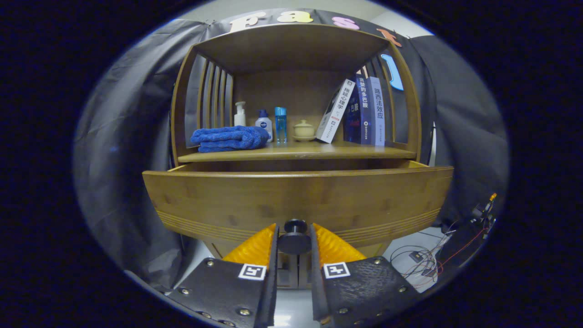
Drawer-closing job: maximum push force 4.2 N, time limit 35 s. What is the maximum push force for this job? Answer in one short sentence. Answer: The maximum push force is 4.2 N.
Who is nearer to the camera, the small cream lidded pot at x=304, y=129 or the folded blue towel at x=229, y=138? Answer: Of the small cream lidded pot at x=304, y=129 and the folded blue towel at x=229, y=138, nearest the camera position is the folded blue towel.
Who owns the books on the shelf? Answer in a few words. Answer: Can't tell from the photo.
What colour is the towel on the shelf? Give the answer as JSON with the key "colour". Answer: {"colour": "blue"}
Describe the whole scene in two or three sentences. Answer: A gripper with two fingers is in front of a wooden cabinet, close to the dark knob of a drawer that is pulled partly open. On the shelf above are a blue towel, some bottles, a small lidded pot and several books. Dark sheets hang around the cabinet, and some cables lie on the floor to the right.
